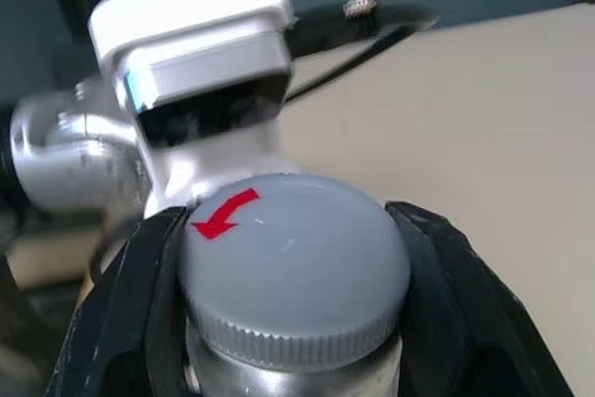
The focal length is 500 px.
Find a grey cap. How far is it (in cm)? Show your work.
Pixel: (295, 268)
Edges: (180, 272), (409, 272)
Size in pixels = 409 - 180 = 229 px
Real size ≈ 4.7 cm
Depth = focal length × real size / size in pixels = 500 × 4.7 / 229 = 10.3 cm
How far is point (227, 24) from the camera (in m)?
0.13
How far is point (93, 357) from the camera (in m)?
0.08
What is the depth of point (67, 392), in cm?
7.1
